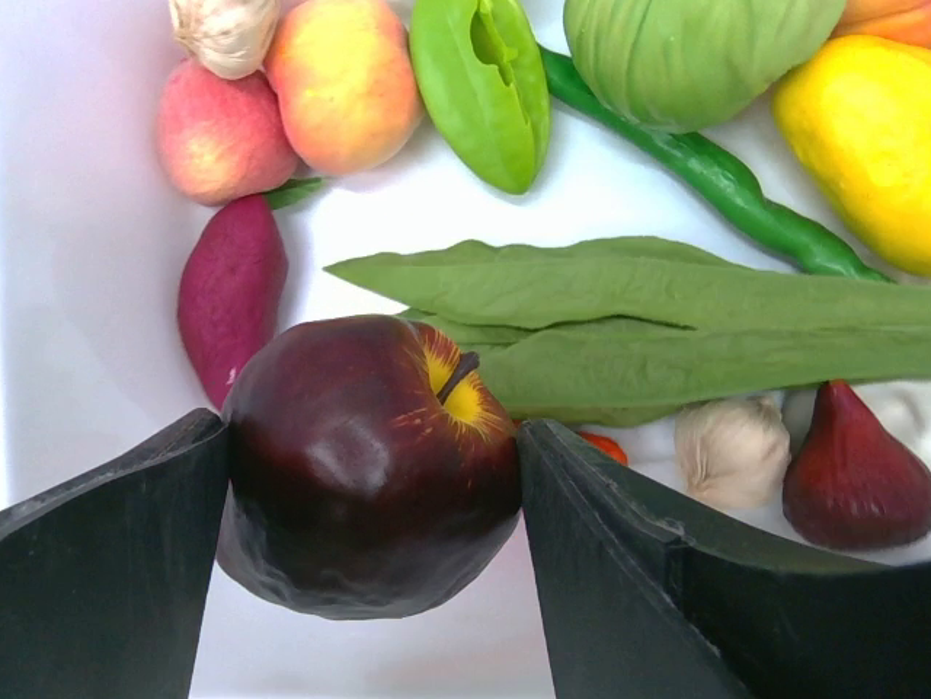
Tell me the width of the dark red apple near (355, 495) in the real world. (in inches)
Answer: approx. 2.4 in
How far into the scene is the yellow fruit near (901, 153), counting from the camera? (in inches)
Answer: approx. 9.4 in
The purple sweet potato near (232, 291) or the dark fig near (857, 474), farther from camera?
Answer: the purple sweet potato
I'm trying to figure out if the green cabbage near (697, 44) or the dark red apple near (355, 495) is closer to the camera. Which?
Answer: the dark red apple
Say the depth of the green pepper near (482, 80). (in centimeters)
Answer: approx. 27.1 cm
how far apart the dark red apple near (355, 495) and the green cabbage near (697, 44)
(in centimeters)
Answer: approx. 20.8 cm
